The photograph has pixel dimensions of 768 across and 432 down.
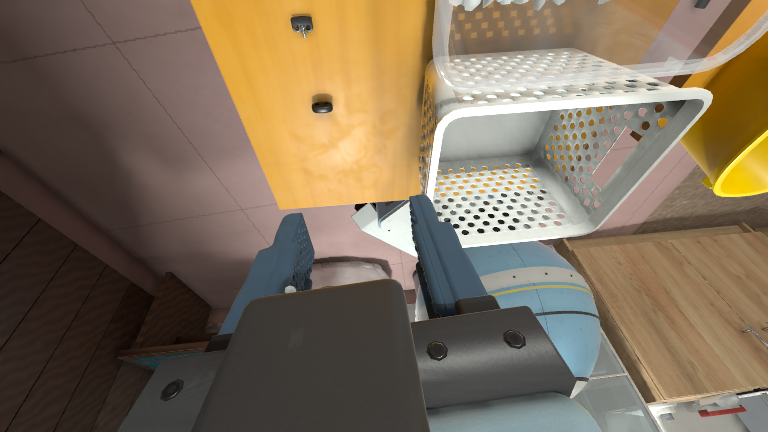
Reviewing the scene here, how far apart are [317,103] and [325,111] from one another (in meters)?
0.013

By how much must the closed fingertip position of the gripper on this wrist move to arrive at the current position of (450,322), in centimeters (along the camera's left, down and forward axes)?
(-3.0, 2.1, -8.7)

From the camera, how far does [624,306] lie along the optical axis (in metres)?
1.297

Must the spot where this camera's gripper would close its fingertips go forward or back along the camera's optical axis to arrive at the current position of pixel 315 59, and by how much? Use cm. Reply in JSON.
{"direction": "forward", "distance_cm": 11.2}

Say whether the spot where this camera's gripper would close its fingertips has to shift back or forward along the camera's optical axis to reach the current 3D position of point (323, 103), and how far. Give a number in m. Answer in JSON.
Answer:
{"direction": "forward", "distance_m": 0.140}

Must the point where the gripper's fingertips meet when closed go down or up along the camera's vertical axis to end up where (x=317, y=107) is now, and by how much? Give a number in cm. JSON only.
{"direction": "up", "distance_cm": 11.7}

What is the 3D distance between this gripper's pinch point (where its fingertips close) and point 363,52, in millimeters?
196

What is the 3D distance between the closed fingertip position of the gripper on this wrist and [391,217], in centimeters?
79.2

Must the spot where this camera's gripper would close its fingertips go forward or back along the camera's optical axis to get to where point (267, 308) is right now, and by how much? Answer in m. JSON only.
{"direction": "back", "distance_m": 0.105}

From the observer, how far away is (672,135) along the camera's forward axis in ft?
0.727

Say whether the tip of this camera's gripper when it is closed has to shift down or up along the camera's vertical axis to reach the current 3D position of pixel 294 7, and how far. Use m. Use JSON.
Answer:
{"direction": "up", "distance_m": 0.180}

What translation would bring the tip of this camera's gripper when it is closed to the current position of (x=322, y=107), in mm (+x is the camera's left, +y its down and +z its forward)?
(50, -118, 135)

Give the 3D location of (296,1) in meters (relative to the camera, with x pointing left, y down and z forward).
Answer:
(0.073, -0.178, 0.235)

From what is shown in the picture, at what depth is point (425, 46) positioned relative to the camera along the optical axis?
0.889 feet

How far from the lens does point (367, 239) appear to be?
138.4cm

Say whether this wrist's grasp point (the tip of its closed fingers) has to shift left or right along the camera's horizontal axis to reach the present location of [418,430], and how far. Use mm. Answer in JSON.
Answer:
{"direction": "right", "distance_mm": 18}

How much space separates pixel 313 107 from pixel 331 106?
0.73 inches

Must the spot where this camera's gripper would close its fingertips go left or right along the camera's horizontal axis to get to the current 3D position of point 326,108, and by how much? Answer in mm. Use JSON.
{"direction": "left", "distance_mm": 46}

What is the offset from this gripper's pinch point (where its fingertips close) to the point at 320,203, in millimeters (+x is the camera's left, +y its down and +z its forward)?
(80, -24, 261)
